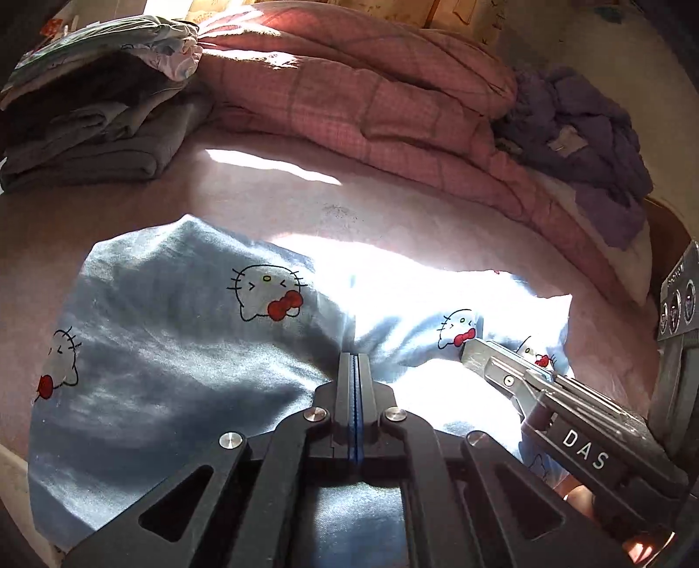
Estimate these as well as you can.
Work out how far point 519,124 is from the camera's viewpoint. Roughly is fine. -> around 417 mm
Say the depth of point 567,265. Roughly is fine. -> around 380 mm
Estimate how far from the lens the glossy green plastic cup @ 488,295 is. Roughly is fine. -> not visible
